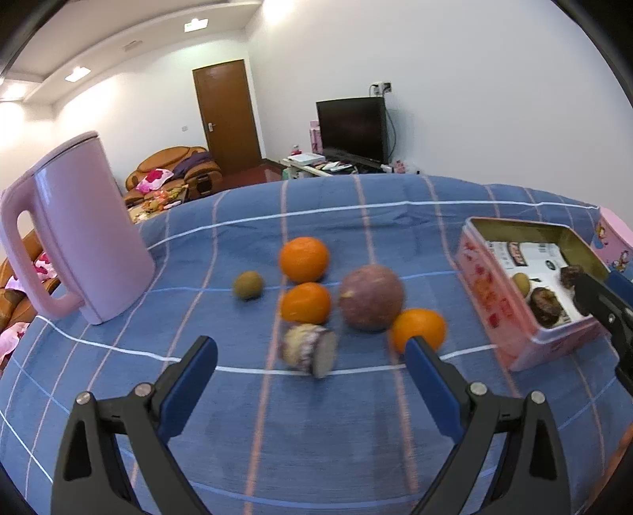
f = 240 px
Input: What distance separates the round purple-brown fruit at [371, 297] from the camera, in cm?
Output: 15.5 centimetres
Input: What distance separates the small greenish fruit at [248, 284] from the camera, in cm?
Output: 21.6 centimetres
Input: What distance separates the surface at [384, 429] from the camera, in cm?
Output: 11.7 centimetres
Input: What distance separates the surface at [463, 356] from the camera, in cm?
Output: 14.4 centimetres
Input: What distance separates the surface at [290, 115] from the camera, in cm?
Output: 250.6 centimetres
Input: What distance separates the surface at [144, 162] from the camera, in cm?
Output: 277.7 centimetres
